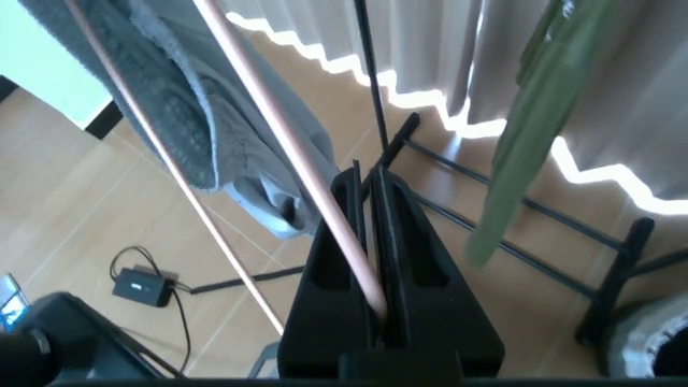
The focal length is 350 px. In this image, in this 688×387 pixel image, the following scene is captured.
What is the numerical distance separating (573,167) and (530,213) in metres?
0.188

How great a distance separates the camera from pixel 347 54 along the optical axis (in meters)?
1.199

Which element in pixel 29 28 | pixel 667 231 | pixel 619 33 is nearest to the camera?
pixel 619 33

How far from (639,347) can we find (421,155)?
736mm

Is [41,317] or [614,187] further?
[614,187]

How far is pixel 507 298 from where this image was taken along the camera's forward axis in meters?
0.966

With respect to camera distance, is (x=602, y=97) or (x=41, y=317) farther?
(x=602, y=97)

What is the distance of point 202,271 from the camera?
1.214 m

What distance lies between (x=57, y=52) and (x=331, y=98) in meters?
1.167

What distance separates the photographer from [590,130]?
940 mm

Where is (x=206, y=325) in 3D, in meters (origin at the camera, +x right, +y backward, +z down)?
(-0.435, -1.131, 0.426)

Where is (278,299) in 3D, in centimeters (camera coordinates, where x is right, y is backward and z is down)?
(-19.9, -111.8, 33.7)

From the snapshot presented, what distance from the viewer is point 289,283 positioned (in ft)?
3.708

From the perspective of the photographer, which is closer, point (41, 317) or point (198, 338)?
point (41, 317)

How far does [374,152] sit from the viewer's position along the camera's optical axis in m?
1.190

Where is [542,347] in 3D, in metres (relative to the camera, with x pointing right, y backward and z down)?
(0.526, -0.912, 0.405)

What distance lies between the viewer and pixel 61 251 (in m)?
1.388

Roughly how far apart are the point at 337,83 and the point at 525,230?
805 millimetres

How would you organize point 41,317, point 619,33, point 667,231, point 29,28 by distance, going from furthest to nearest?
point 29,28
point 667,231
point 619,33
point 41,317

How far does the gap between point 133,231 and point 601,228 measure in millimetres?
1559

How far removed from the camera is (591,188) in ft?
3.270

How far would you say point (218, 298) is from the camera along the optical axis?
1.158m

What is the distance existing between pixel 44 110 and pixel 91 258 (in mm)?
871
